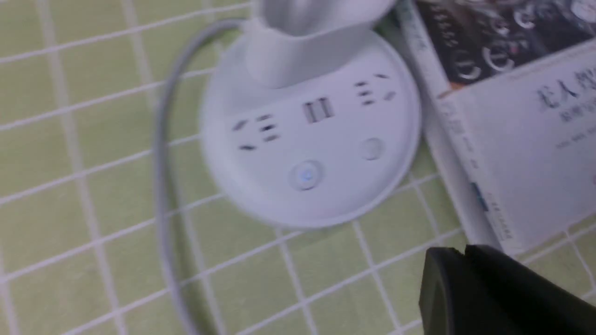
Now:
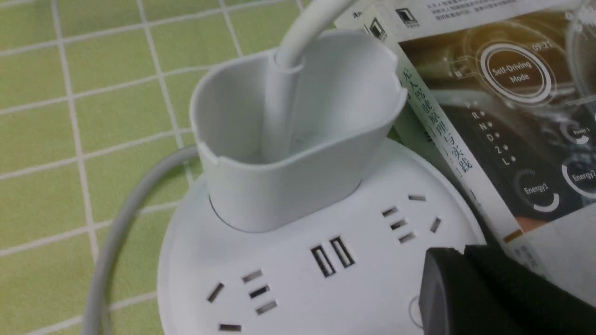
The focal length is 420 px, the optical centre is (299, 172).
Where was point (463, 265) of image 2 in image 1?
on the gripper
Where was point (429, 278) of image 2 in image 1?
on the gripper
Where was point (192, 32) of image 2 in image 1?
out of view
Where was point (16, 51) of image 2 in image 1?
out of view
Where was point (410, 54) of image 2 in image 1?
out of view
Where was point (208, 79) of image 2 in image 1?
out of view
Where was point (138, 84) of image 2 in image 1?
out of view
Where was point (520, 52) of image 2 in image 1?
out of view
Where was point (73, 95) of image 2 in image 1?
out of view
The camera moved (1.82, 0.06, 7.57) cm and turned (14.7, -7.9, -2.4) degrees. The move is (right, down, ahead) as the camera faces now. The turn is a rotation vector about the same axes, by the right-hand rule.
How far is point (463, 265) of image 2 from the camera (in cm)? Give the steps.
Same point in image 1: it moves with the camera, so can't triangulate
Depth by eye: about 10.4 cm
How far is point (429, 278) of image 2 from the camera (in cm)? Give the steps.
Same point in image 1: it moves with the camera, so can't triangulate
Depth by eye: about 11.2 cm
